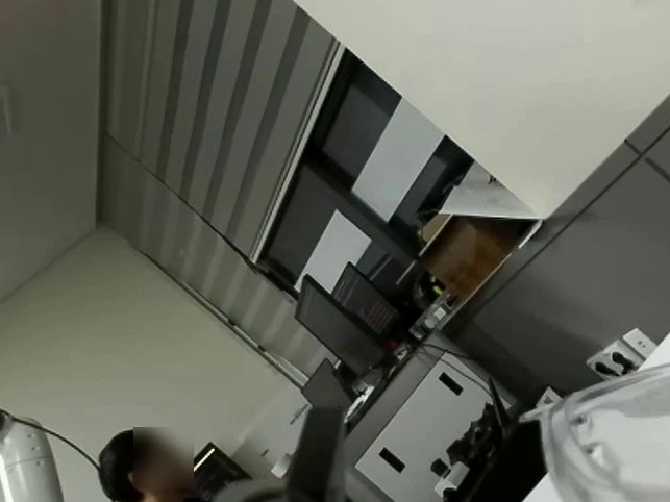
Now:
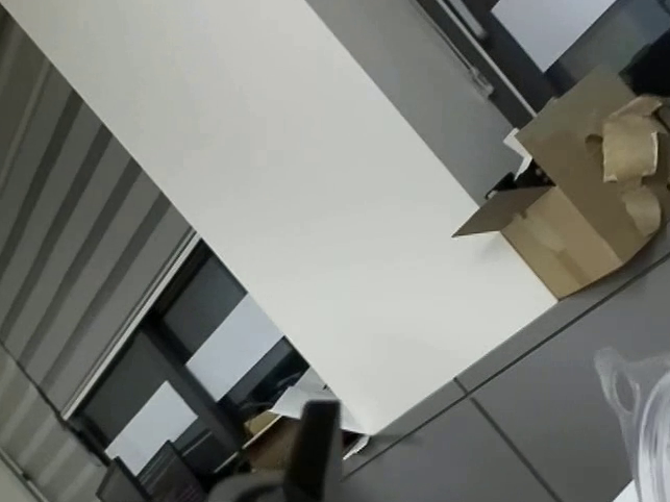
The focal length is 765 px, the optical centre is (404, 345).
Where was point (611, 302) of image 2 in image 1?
out of view
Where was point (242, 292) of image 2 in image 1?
[395, 100]
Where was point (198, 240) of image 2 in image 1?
[341, 55]
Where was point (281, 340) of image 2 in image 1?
[443, 140]
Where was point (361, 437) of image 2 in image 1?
[534, 223]
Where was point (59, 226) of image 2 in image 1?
[210, 73]
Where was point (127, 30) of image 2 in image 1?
out of view
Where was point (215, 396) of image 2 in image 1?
[384, 216]
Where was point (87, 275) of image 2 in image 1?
[244, 118]
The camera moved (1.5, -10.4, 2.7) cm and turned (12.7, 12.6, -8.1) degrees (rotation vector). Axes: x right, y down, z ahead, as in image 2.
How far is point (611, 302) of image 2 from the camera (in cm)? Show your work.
Match in image 1: out of view, so can't triangulate
Estimated depth ≈ 168.7 cm
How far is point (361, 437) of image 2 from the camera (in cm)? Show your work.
Match in image 1: (534, 223)
Lens distortion: small
Corrected for the turn = (534, 223) rotated by (-12.7, -12.6, 8.1) degrees = (368, 402)
Disparity in y = 402 - 437 = -35 px
Pixels from centre = 402 - 345 = 57 px
Depth = (focal length · move down - pixels from centre · move ahead) / disparity = (765 · (-10.4) - 57 · 2.7) / (-35) = (-7956 - 153.9) / (-35) = -8109.9 / (-35) = 231.7 cm
